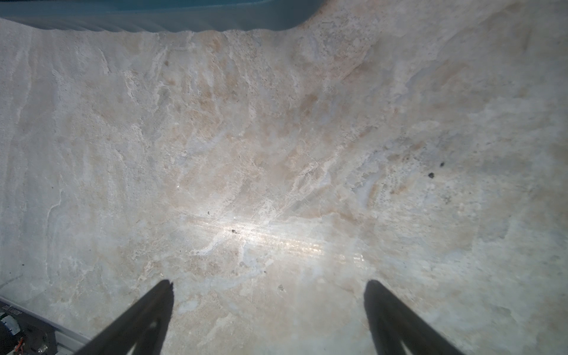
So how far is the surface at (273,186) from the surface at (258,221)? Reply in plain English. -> About 40 mm, straight-line.
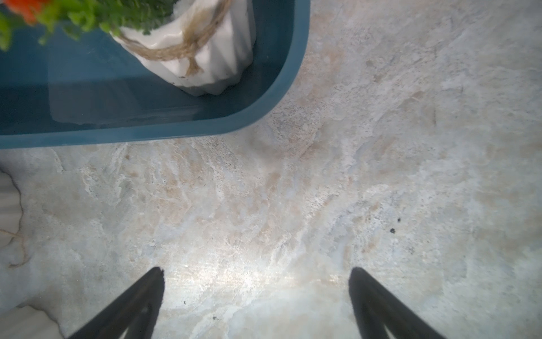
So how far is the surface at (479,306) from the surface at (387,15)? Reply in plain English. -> About 237 mm, straight-line.
